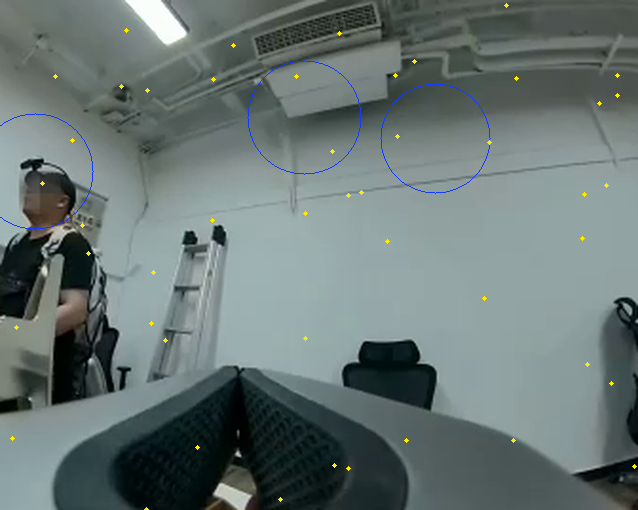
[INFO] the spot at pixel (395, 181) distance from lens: 24.8 feet
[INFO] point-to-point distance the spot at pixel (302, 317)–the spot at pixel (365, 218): 9.6 feet
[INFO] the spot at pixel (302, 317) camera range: 23.2 feet
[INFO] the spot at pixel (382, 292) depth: 22.6 feet
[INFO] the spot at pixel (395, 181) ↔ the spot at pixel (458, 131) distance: 7.5 feet
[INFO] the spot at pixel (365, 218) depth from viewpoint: 24.5 feet
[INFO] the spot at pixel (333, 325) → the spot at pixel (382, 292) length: 4.5 feet
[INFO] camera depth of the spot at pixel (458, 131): 24.6 feet
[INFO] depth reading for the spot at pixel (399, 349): 19.3 feet
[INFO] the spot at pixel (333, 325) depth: 22.6 feet
